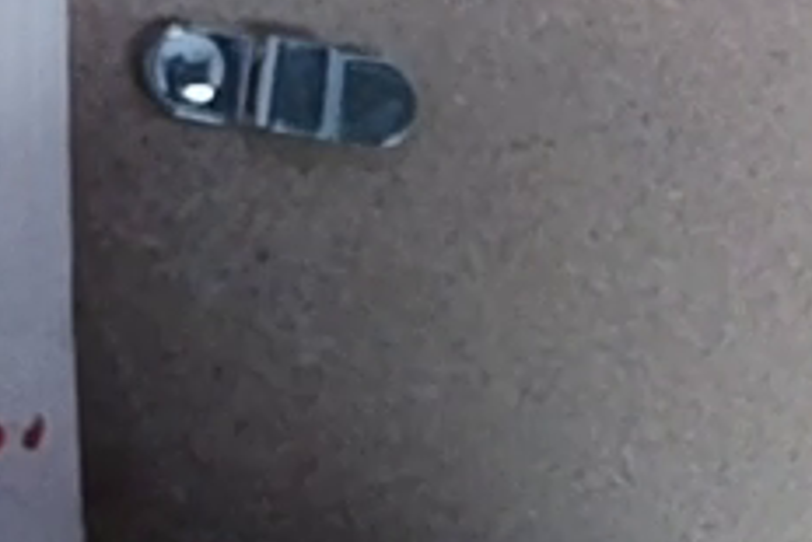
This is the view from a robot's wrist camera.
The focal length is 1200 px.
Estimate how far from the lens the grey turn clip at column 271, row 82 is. It's about 108 millimeters away.
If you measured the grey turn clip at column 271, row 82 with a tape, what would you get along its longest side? About 27 millimeters.
